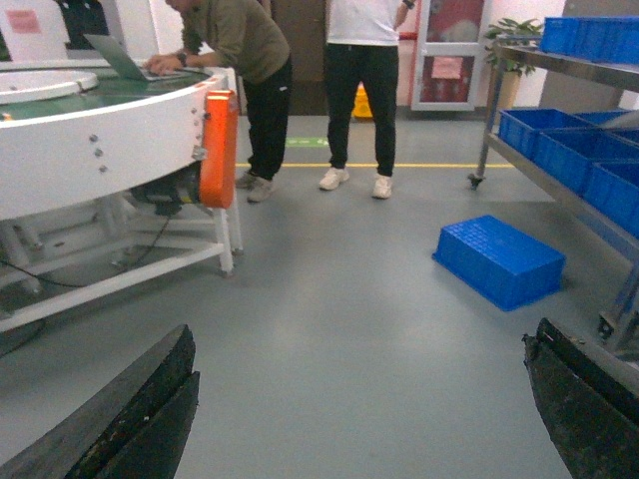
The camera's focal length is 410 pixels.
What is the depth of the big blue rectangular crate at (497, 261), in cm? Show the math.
True span ≈ 54.3 cm
Edge pixels: (441, 231), (552, 292)
Span in the image = √((552 - 441)² + (292 - 231)²) = 127 px
Depth = focal length · true span / span in the image = 410 · 54.3 / 127 = 175.3 cm
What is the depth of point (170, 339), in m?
0.090
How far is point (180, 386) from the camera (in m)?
0.092
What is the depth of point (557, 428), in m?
0.091
